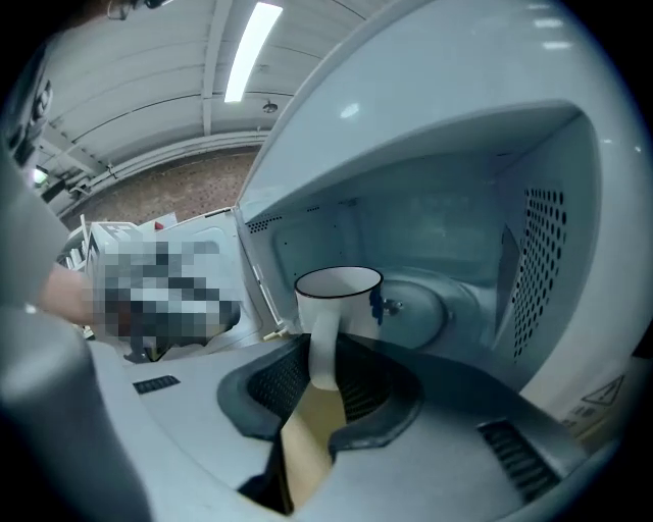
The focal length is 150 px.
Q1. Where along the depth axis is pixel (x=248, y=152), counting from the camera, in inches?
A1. approx. 91.4 inches

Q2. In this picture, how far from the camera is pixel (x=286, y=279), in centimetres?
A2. approx. 26.2 centimetres

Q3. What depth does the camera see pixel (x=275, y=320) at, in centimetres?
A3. approx. 25.8 centimetres

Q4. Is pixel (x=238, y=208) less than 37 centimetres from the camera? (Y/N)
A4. Y

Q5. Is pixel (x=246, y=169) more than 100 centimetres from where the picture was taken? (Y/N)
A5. Y

